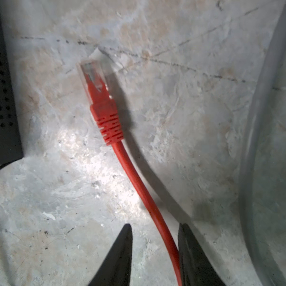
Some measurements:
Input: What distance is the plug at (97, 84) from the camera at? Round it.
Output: 0.09m
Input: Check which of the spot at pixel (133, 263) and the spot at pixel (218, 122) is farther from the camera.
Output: The spot at pixel (133, 263)
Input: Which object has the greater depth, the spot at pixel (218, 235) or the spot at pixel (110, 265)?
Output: The spot at pixel (218, 235)
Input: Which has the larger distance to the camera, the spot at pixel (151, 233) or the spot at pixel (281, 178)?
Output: The spot at pixel (151, 233)
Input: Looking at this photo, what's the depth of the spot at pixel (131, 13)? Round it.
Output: 0.08m
